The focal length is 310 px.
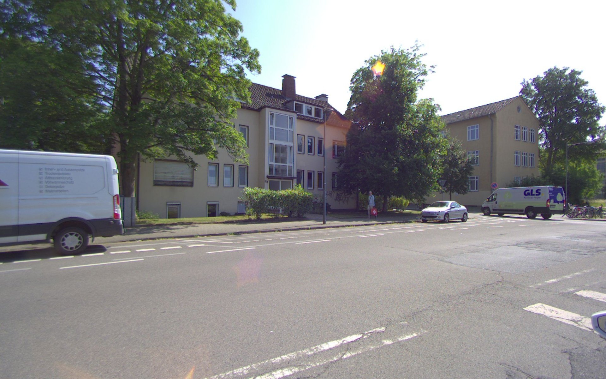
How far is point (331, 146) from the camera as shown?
32819mm

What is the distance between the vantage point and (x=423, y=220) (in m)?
19.6

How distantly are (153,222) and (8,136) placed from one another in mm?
5533

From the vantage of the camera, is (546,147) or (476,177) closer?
(476,177)

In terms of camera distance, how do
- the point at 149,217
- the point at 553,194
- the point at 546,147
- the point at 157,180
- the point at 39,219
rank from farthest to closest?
the point at 546,147, the point at 553,194, the point at 157,180, the point at 149,217, the point at 39,219

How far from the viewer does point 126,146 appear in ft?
43.3

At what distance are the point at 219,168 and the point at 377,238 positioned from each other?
14.0 metres

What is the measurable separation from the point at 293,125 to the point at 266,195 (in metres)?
9.27

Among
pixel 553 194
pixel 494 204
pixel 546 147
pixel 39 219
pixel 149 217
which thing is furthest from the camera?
pixel 546 147

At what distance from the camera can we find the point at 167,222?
45.1ft

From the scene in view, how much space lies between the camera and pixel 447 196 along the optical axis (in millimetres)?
48655

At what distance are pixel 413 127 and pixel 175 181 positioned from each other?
18.5 metres

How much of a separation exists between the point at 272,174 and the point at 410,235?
1292 cm

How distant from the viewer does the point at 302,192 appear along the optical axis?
59.5 ft

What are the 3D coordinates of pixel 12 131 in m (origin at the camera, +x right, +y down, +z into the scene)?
(-10.58, -2.09, 11.22)

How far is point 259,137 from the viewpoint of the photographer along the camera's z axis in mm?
22986

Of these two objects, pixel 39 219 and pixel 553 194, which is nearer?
pixel 39 219

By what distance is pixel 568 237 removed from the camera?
446 inches

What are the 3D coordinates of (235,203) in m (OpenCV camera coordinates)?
(-5.03, 0.81, 22.28)

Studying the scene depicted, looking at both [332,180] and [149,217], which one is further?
[332,180]

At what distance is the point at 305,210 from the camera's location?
18414 millimetres

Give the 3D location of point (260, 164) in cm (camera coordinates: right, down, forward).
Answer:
(-330, -197, 2292)

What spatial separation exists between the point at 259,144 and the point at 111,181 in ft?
49.9
